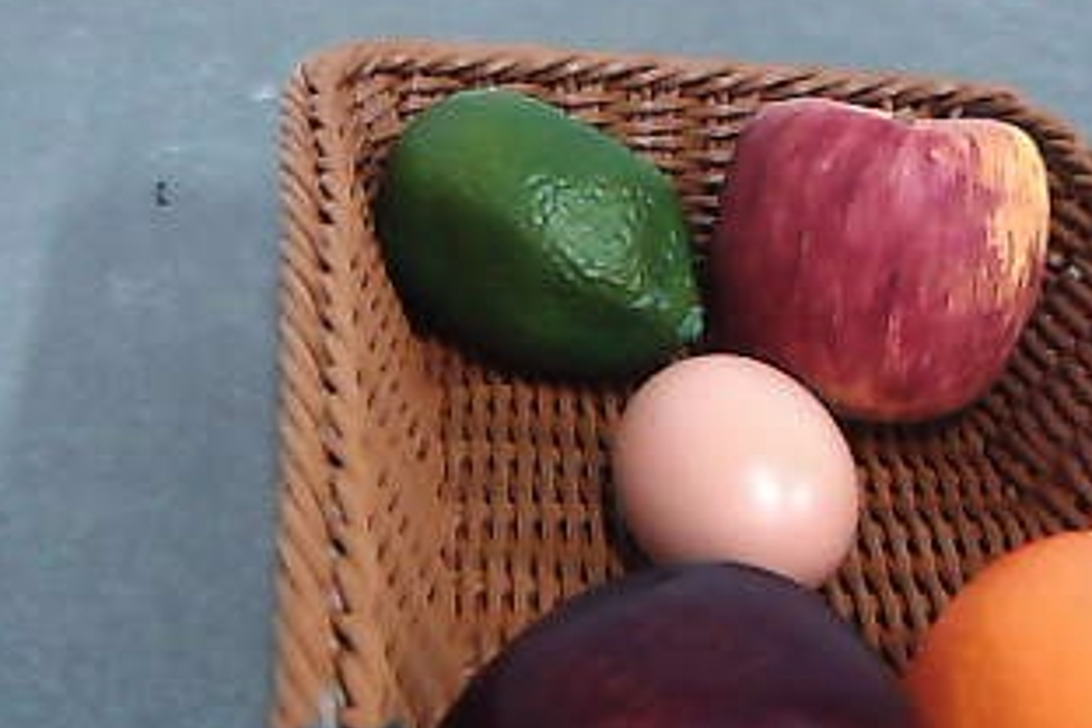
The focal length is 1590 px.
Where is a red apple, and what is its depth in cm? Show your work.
Pixel: (873, 250)
Opposite edges: (713, 242), (1036, 282)
Apparent size = sqrt((1036 - 713)^2 + (282 - 242)^2) = 325 px
True size: about 6.7 cm
Distance = focal length * true size / apparent size = 1590 * 6.7 / 325 = 32.8 cm
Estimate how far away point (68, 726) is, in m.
0.285
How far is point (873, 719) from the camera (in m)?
0.207
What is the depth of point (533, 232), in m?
0.347
